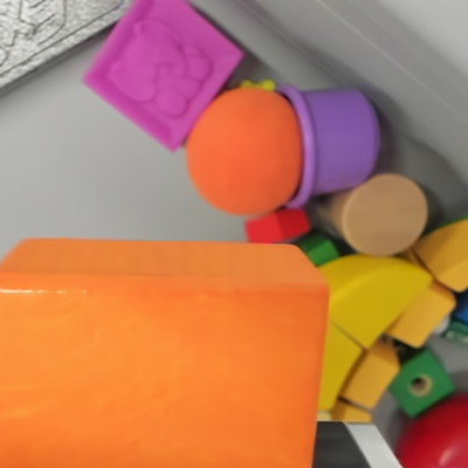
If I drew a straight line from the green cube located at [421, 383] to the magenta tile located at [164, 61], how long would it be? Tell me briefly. I'd say 0.227 m.
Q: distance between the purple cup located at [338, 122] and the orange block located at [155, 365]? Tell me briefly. 0.217 m
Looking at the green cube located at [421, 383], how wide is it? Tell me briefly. Somewhere near 0.031 m.
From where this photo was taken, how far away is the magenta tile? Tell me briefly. I'd estimate 0.277 m.
